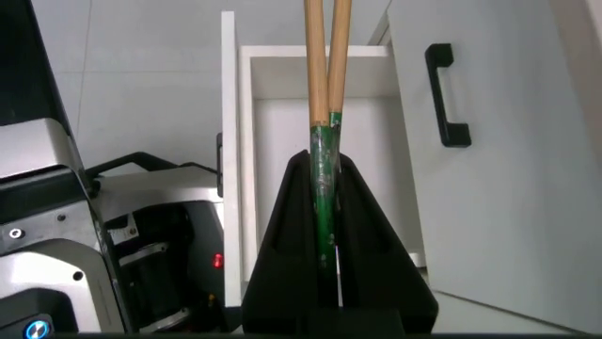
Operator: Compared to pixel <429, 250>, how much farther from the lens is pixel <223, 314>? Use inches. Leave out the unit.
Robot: 11
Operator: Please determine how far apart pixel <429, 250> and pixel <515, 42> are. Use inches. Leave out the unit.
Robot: 9
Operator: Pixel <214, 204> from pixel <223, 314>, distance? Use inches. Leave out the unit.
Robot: 9
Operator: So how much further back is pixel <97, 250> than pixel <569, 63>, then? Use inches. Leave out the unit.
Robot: 5
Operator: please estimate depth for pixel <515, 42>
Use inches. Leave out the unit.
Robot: 8
